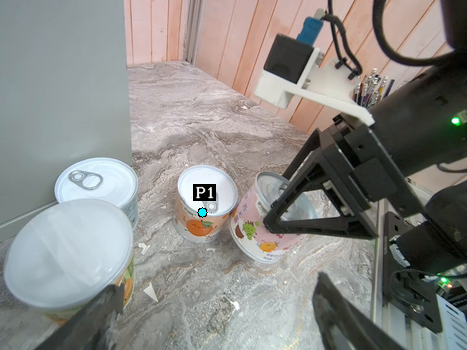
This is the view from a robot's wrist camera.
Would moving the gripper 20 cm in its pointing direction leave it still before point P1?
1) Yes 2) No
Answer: 2
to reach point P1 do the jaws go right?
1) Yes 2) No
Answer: 2
